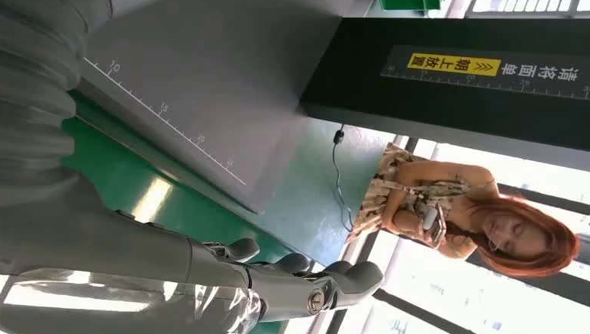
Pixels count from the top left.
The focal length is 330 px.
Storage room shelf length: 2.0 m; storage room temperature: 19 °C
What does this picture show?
A grey robotic hand and arm reach beside a dark mat with a printed ruler and a black box-like object on a green surface, with an image of a red-haired woman appearing sideways near bright windows.
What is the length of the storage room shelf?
2.0 m
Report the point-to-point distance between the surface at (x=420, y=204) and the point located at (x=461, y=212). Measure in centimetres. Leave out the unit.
13.4
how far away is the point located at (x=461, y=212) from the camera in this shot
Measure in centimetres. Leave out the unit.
104.0
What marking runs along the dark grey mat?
A white ruler-like line with tick marks and numbers runs along it.
